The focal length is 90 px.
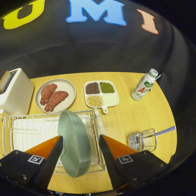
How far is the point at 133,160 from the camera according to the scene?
0.061 metres

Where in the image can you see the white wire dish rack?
(26, 131)

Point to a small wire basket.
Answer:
(143, 140)

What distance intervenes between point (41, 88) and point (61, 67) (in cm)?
22.3

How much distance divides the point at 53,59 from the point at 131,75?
0.496 metres

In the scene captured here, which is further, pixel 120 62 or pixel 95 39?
pixel 120 62

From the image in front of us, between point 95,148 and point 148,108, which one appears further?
point 148,108

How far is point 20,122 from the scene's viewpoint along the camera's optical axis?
10.80 inches

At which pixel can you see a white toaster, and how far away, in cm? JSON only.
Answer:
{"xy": [14, 92], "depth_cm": 23.1}

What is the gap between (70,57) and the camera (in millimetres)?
471

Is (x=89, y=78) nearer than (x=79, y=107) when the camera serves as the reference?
No

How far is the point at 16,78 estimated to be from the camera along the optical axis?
244mm

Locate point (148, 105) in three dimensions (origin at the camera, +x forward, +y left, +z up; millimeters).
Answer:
(426, -274, -40)

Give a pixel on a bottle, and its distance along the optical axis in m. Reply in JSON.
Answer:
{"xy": [144, 85], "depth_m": 0.340}

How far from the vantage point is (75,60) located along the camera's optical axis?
499 mm

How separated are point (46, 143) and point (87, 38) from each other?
1.755 feet

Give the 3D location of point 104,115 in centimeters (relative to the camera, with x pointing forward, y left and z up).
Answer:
(37.1, -2.7, -8.3)

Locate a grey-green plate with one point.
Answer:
(74,141)

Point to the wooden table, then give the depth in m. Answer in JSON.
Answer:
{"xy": [137, 114], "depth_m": 0.390}

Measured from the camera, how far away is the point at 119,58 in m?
0.552

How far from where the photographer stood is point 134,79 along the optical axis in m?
0.522

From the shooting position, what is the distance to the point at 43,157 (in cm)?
6.0

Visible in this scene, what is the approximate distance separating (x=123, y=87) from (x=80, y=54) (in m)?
0.331
